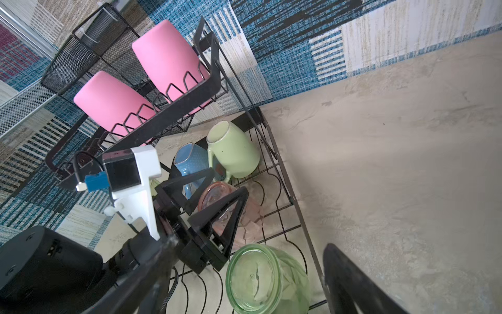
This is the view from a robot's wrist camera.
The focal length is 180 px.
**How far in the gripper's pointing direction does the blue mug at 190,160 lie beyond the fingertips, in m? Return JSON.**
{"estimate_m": 0.250}

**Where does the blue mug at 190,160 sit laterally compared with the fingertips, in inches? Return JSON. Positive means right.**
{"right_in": -4.7}

